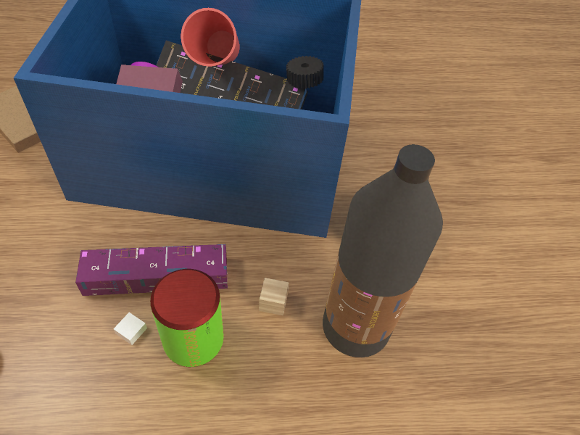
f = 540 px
Question: How far away does the gear at [305, 72] sit from the point where this was shot?
A. 23.0 centimeters
B. 73.2 centimeters
C. 12.9 centimeters
D. 41.0 centimeters
Answer: B.

Question: Give me the range from the camera to the can at [188, 317].
A. 56.4 centimeters
B. 26.3 centimeters
Answer: A.

Question: Taking the bottle at [382, 254] as the reference, how far behind it is the block at [130, 328] in depth?
A. 8.4 centimeters
B. 34.4 centimeters
C. 17.0 centimeters
D. 69.8 centimeters
Answer: C.

Question: Compare the depth of the spot at pixel [235, 79] and the spot at pixel [100, 362]. Which is farther?
A. the spot at pixel [100, 362]
B. the spot at pixel [235, 79]
Answer: B.

Question: The spot at pixel [220, 92] — depth?
A. 76.7 centimeters
B. 139.3 centimeters
Answer: A.

Question: In terms of distance to the camera, which is greater: the spot at pixel [404, 210] or the spot at pixel [260, 212]?
A. the spot at pixel [404, 210]
B. the spot at pixel [260, 212]
Answer: B.

Question: If I'm looking through this camera, how far away is the spot at pixel [520, 250]?
A. 77.7 centimeters
B. 37.7 centimeters
Answer: A.

Question: How far is it from the bottle at [382, 254] over to the gear at [305, 72]?
A. 8.2 centimeters
B. 70.4 centimeters
C. 34.4 centimeters
D. 16.8 centimeters
Answer: C.

